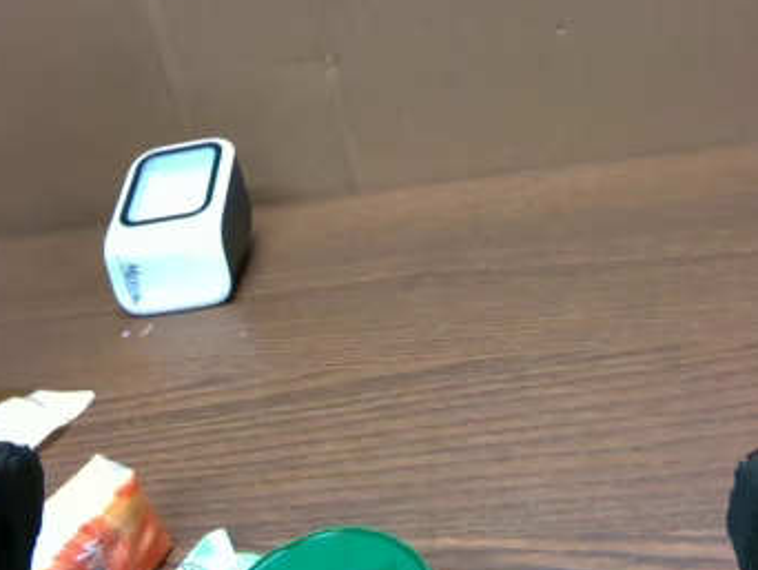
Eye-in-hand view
Question: How far is the orange packet near [103, 540] laterally from where the fingertips are? Round it. Reply in plain English.
Answer: From here, 0.12 m to the left.

Question: distance camera the orange packet near [103, 540]
Round it. Reply in plain English.
Answer: Roughly 0.29 m from the viewpoint.

